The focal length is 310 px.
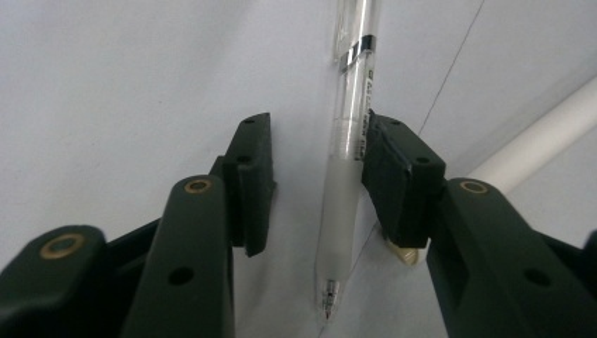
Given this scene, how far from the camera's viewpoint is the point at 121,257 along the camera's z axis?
6.4 cm

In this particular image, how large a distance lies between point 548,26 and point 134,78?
0.509 feet

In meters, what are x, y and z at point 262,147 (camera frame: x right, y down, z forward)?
(-0.010, -0.006, 0.082)

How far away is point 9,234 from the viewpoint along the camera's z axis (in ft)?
0.338

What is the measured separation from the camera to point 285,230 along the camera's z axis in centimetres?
10.7

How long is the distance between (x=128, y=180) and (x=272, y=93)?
0.059 meters

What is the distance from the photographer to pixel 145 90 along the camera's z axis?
108 mm

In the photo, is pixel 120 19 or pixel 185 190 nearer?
pixel 185 190

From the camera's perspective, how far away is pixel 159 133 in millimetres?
107

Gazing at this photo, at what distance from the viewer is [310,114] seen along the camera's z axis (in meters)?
0.110

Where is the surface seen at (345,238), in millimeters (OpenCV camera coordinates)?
(15, 23, 101)

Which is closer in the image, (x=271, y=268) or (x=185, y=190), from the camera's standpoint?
(x=185, y=190)

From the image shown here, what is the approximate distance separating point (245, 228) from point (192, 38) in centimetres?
7.5

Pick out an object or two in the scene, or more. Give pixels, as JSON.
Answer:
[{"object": "clear plastic pen", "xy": [348, 169]}]

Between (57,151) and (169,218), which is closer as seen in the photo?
(169,218)

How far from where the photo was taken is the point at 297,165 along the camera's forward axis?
0.108 m

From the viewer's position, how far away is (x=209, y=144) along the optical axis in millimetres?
108

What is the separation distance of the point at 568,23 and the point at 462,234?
0.365ft
